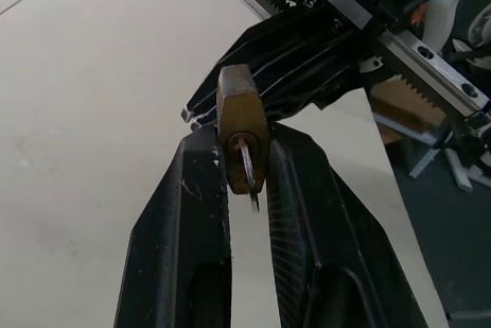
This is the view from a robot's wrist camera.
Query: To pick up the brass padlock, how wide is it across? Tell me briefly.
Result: About 1.1 cm across.
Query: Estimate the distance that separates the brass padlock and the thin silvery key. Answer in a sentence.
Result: It comes to 0.9 cm.
